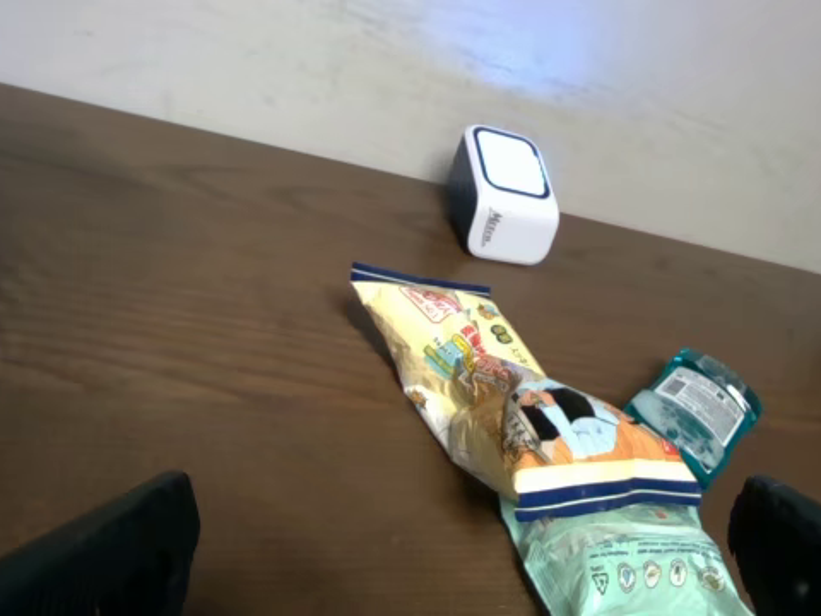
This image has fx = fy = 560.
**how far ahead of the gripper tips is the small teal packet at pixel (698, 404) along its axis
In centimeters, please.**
approx. 24.3 centimeters

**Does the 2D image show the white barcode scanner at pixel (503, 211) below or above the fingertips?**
above

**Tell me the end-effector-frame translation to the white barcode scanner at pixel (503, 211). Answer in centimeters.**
3.7 centimeters right, 6.6 centimeters down, 40.7 centimeters forward

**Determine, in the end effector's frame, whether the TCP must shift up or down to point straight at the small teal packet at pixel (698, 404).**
down

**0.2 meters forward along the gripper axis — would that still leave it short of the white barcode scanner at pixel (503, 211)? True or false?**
true

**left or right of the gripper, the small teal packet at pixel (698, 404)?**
right

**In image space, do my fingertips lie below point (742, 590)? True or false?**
false

